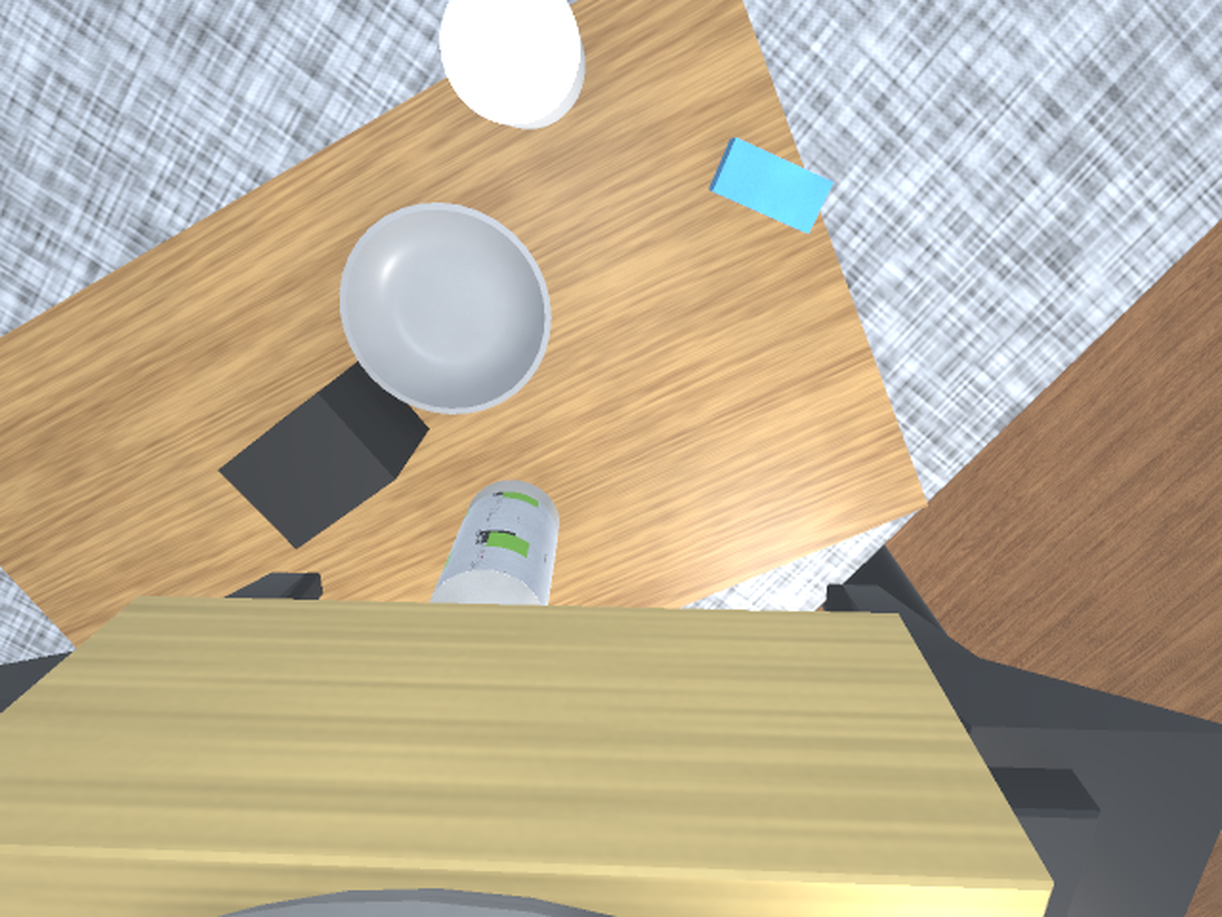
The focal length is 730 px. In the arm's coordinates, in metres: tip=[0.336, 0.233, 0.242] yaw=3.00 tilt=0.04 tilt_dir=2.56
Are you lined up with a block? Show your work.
Block: at (770, 184)
Where the gripper would land: (600, 298)
Gap right in the image: about 0.075 m
Gap up in the image: about 0.052 m
Image right, in the arm's axes = (cos(yaw), sin(yaw)) = (cos(3.00), sin(3.00)) = (-0.990, 0.141)
Image up, in the arm's axes = (-sin(yaw), cos(yaw)) = (-0.141, -0.990)
Move = gap right * image right + gap up * image up = 0.075 * (-0.990, 0.141) + 0.052 * (-0.141, -0.990) = (-0.082, -0.041) m
Goal = tip + move = (0.336, 0.233) + (-0.082, -0.041) = (0.254, 0.192) m
Length of the move = sqrt((-0.082)^2 + (-0.041)^2) = 0.092 m
Lined up (within 0.02 m)? 0.092 >= 0.02, so no
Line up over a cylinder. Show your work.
Cylinder: at (514, 58)
Where the gripper would land: (600, 298)
Gap right in the image: about -0.030 m
Gap up in the image: about 0.098 m
Image right, in the arm's axes = (cos(yaw), sin(yaw)) = (cos(3.00), sin(3.00)) = (-0.990, 0.141)
Image up, in the arm's axes = (-sin(yaw), cos(yaw)) = (-0.141, -0.990)
Move = gap right * image right + gap up * image up = -0.030 * (-0.990, 0.141) + 0.098 * (-0.141, -0.990) = (0.016, -0.101) m
Goal = tip + move = (0.336, 0.233) + (0.016, -0.101) = (0.352, 0.132) m
Length of the move = sqrt(0.016^2 + (-0.101)^2) = 0.102 m
Already lined up (within 0.02 m)? 0.102 >= 0.02, so no
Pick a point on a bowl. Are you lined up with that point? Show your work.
Bowl: at (445, 308)
Where the gripper would land: (600, 298)
Gap right in the image: about -0.075 m
Gap up in the image: about -0.005 m
Image right, in the arm's axes = (cos(yaw), sin(yaw)) = (cos(3.00), sin(3.00)) = (-0.990, 0.141)
Image up, in the arm's axes = (-sin(yaw), cos(yaw)) = (-0.141, -0.990)
Move = gap right * image right + gap up * image up = -0.075 * (-0.990, 0.141) + (-0.005) * (-0.141, -0.990) = (0.075, -0.006) m
Goal = tip + move = (0.336, 0.233) + (0.075, -0.006) = (0.411, 0.227) m
Length of the move = sqrt(0.075^2 + (-0.006)^2) = 0.075 m
Lined up (within 0.02 m)? 0.075 >= 0.02, so no
